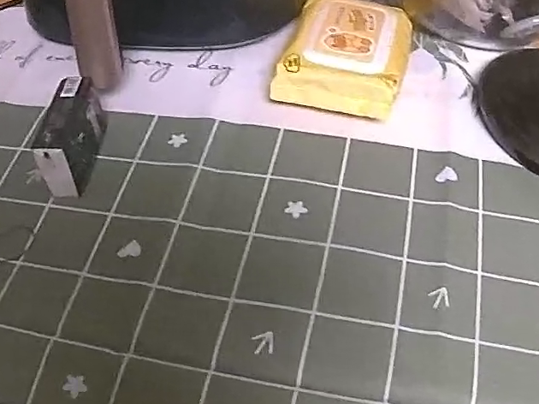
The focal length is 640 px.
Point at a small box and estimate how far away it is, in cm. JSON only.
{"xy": [65, 145], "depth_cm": 40.5}
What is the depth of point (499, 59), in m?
0.460
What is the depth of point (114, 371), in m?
0.361
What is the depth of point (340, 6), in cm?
48.0
